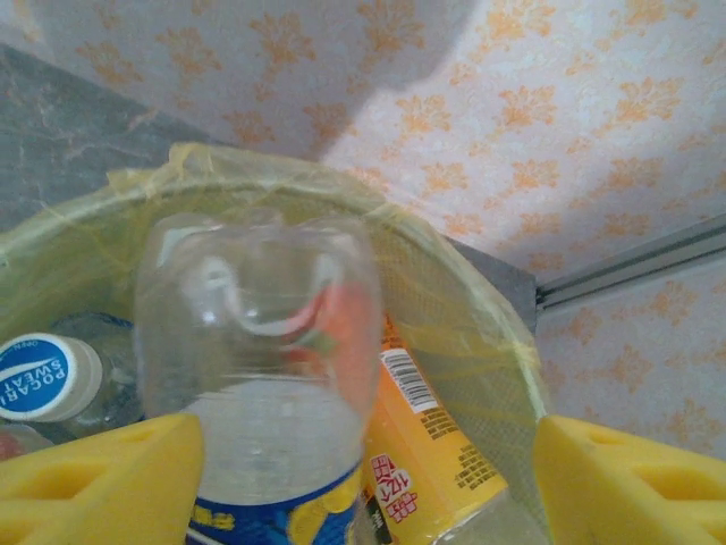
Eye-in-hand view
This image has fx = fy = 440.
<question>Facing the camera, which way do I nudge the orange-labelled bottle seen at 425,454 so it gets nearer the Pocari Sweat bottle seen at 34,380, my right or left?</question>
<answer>right</answer>
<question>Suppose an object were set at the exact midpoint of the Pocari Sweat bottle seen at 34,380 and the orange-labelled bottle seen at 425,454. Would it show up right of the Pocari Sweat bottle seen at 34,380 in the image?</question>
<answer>yes</answer>
